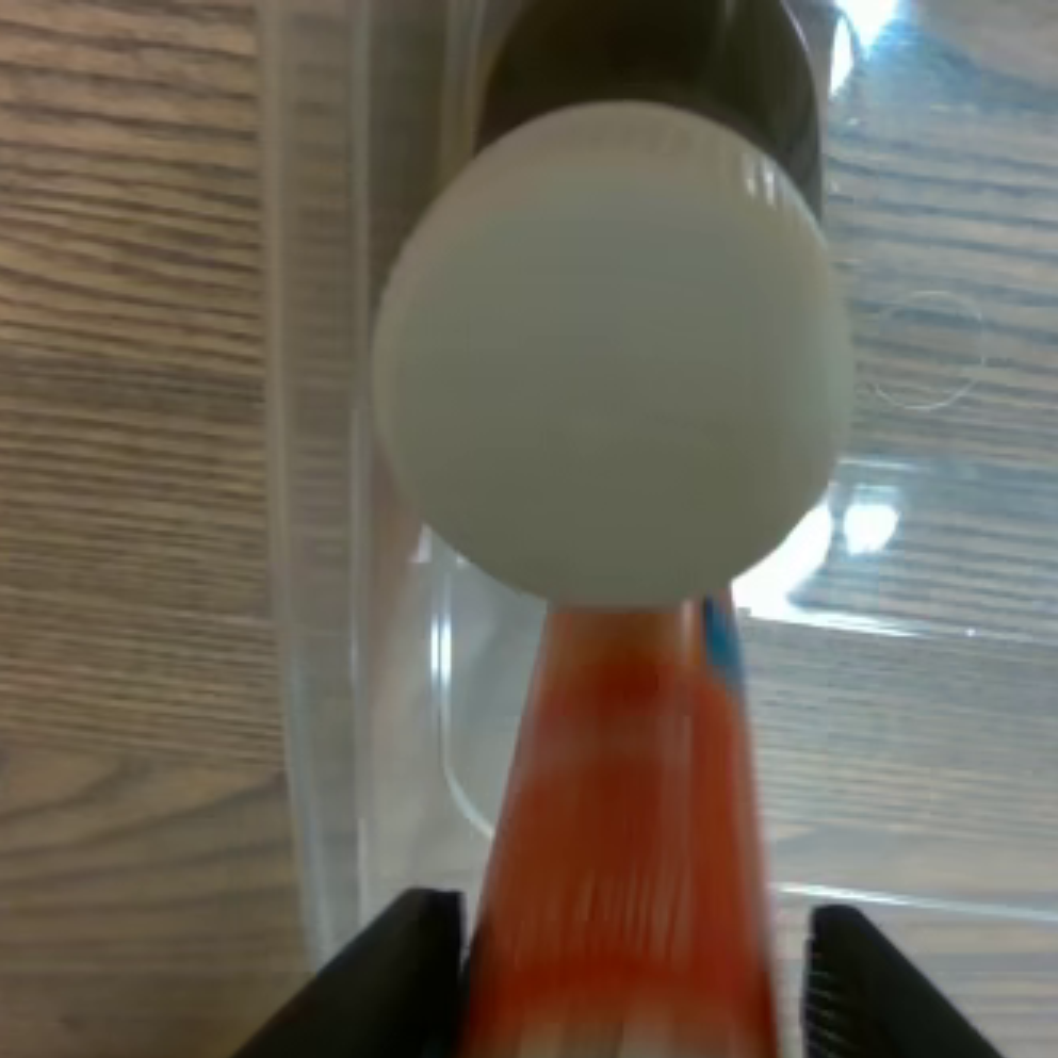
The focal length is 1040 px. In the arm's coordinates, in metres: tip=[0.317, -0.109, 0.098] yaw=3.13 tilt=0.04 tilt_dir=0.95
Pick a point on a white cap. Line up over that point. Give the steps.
White cap: pixel (612, 330)
Spot straight below the gripper: (638, 486)
Offset right in the image: about 0.000 m
Offset up in the image: about 0.060 m
Image right, in the arm's axes = (cos(yaw), sin(yaw)) = (cos(3.13), sin(3.13)) = (-1.000, 0.012)
Image up, in the arm's axes = (-sin(yaw), cos(yaw)) = (-0.012, -1.000)
Move = offset right * image right + offset up * image up = 0.000 * (-1.000, 0.012) + 0.060 * (-0.012, -1.000) = (-0.001, -0.060) m
New position = tip + move = (0.317, -0.109) + (-0.001, -0.060) = (0.316, -0.169) m
Length of the move = sqrt((-0.001)^2 + (-0.060)^2) = 0.060 m
Lined up before moving (within 0.02 m)? 0.060 >= 0.02, so no
